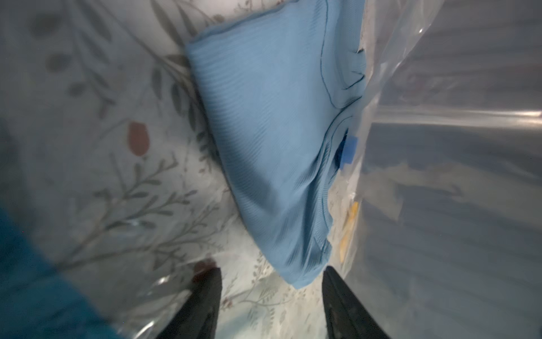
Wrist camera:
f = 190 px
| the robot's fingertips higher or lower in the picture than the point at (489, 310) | higher |
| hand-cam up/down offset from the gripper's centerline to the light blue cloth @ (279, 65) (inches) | 3.5 up |
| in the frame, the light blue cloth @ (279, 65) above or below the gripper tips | above |
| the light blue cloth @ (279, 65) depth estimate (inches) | 3.8 |
